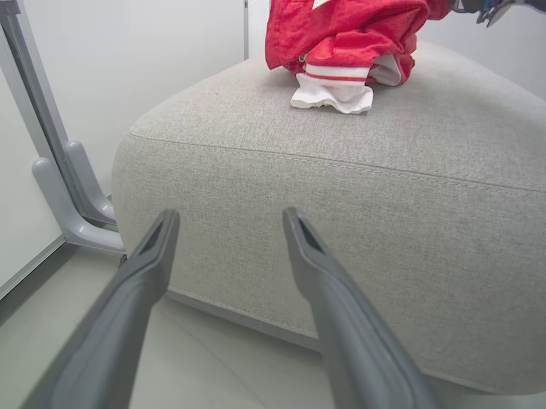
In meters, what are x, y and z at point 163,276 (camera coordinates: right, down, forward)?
(-0.034, 0.023, 0.085)

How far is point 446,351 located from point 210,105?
35.8 centimetres

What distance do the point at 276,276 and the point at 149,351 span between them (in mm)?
286

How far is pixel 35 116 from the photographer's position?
1.398 feet

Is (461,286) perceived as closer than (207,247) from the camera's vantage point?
Yes

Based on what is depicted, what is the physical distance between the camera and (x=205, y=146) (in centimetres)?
28.2

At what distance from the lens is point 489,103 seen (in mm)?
298

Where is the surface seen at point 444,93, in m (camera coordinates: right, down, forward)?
(0.185, -0.121, 0.316)

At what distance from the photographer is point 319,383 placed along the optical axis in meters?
0.416

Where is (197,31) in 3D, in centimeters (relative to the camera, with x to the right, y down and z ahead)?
(-25.3, -58.6, 88.7)

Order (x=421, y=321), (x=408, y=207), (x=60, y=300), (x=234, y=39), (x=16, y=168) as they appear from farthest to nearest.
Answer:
(x=234, y=39) > (x=60, y=300) > (x=16, y=168) > (x=421, y=321) > (x=408, y=207)

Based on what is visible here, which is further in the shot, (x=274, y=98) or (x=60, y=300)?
(x=60, y=300)

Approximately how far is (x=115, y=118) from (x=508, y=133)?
2.274 ft

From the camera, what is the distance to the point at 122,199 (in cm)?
33.4

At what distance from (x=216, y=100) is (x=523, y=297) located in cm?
34.7

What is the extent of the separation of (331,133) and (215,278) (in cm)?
21.3

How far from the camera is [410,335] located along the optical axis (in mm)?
290

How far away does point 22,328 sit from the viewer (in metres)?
0.432

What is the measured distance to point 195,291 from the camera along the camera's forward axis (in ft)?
1.202

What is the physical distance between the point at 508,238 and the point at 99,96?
0.696m

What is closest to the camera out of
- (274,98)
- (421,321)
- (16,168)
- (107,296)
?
(107,296)

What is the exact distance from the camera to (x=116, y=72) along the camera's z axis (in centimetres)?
58.8
